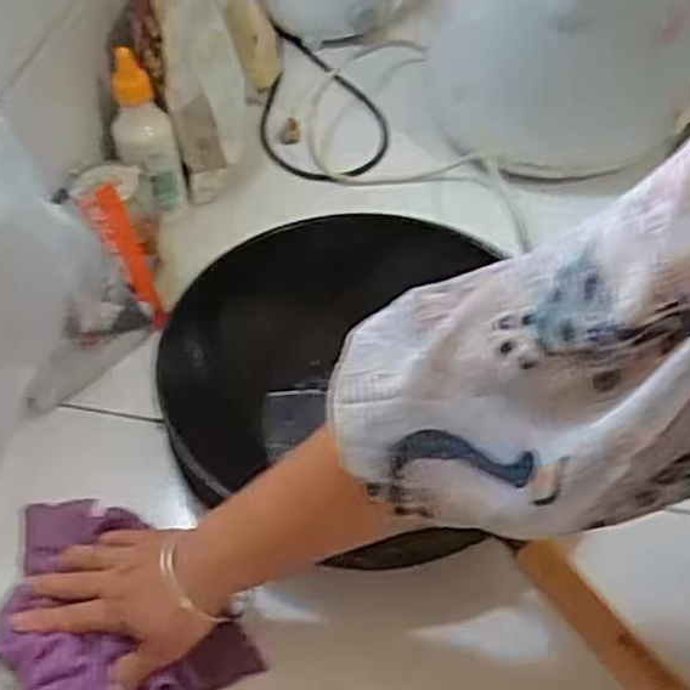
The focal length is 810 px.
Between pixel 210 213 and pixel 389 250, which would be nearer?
pixel 389 250

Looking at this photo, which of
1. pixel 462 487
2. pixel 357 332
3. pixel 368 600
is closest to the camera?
pixel 462 487

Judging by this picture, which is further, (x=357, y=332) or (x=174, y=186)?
(x=174, y=186)

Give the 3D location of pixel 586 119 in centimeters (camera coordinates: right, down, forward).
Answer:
(22.6, -21.1, 80.1)

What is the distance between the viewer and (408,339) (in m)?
0.459

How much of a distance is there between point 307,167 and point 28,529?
1.574 ft

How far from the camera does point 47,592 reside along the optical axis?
0.551 metres

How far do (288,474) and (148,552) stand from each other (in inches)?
5.93

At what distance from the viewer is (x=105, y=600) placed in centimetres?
53.2

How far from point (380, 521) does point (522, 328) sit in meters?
0.147

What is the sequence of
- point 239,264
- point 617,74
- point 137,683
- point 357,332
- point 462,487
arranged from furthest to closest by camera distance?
1. point 617,74
2. point 239,264
3. point 137,683
4. point 357,332
5. point 462,487

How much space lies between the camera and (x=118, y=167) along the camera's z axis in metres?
0.725

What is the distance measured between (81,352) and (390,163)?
1.196 ft

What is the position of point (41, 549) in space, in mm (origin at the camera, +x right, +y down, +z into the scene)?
(-229, 154, 583)

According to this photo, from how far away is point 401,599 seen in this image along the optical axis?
1.894 ft

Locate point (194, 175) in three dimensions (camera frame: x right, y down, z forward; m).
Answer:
(-0.150, -0.165, 0.803)

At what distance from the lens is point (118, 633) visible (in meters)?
0.527

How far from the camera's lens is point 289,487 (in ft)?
1.477

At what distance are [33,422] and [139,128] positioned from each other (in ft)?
0.912

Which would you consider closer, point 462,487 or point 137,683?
point 462,487

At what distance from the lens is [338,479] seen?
442 millimetres

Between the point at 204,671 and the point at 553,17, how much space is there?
571mm

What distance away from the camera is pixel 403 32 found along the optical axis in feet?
3.253
